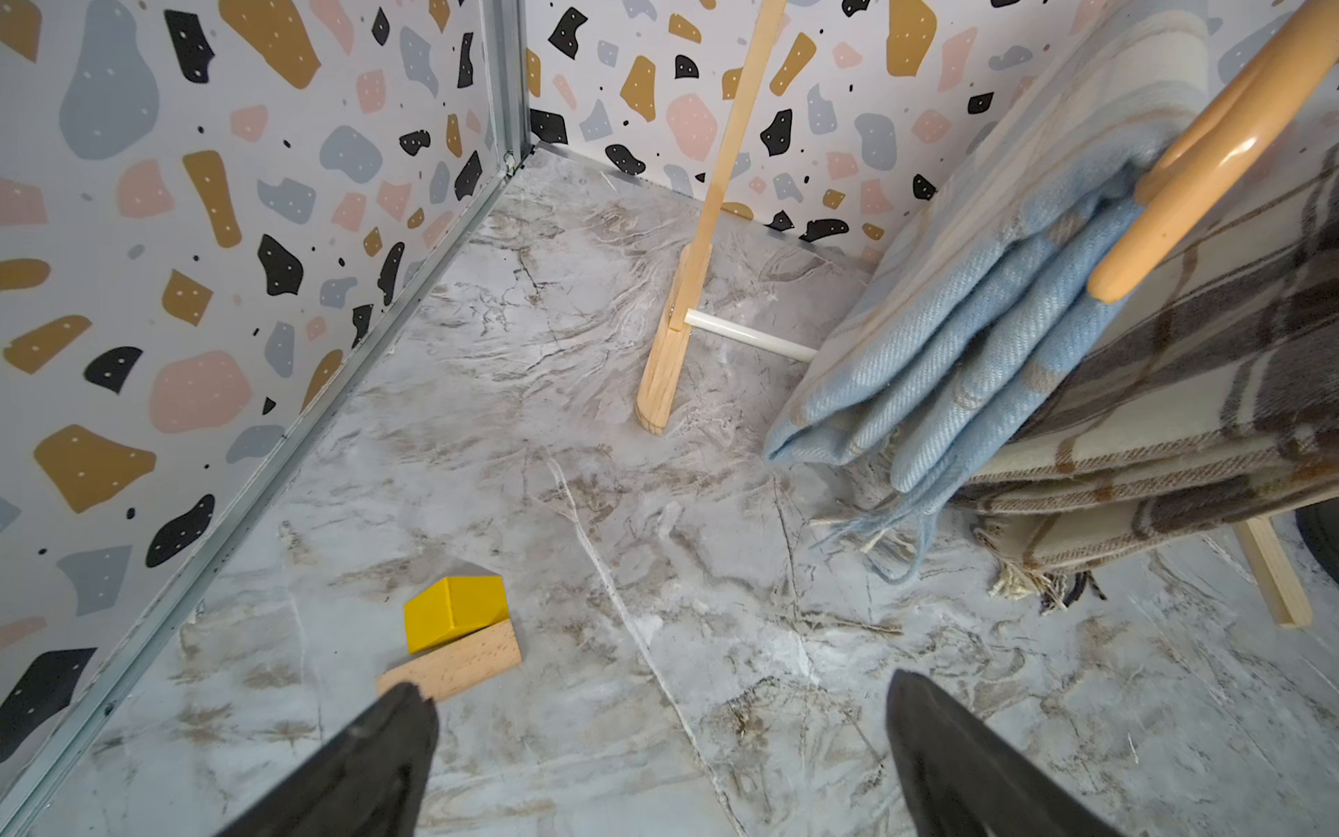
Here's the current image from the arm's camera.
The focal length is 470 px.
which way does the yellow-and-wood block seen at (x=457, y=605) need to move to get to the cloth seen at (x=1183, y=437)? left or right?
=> right
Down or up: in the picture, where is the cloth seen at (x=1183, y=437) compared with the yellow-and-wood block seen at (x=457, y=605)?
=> up
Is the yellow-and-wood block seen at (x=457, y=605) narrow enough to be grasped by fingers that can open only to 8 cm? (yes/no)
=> Yes.
